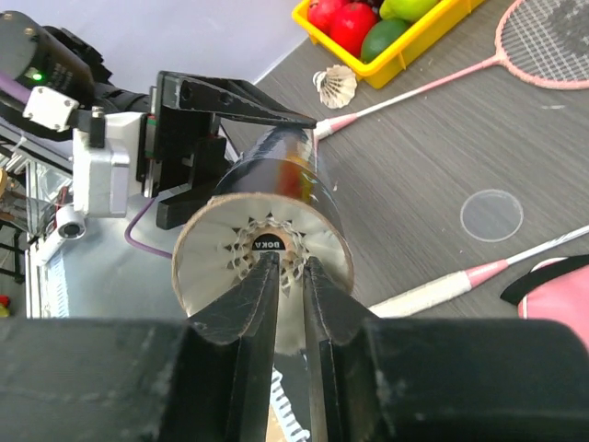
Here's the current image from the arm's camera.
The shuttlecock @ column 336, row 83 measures 6.2 cm across.
